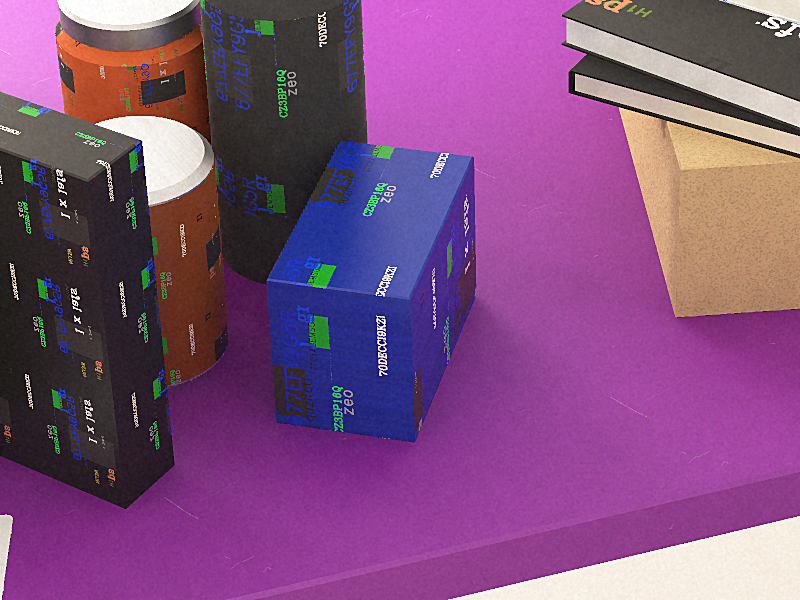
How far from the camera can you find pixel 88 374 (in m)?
1.19

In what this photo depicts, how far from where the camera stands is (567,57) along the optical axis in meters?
1.52

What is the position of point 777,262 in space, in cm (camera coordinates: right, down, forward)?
(17.9, -1.8, 131.0)

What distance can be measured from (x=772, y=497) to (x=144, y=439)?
11.06 inches

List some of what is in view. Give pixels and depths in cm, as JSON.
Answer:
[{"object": "box", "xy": [373, 290], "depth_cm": 121.1}]

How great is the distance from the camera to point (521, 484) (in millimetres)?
1227

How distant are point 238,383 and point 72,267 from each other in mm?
161

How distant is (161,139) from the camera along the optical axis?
1.26 m

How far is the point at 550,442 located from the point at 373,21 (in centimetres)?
39.1

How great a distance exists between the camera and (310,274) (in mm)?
1222

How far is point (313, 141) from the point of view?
1309 mm

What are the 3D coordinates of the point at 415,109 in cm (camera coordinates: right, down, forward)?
(0.8, -10.2, 148.5)

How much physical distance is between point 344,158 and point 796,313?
23.0 cm

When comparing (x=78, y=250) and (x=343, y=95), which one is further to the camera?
(x=343, y=95)

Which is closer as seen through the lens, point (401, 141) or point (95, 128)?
point (95, 128)

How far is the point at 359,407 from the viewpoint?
49.18 inches

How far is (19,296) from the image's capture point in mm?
1184
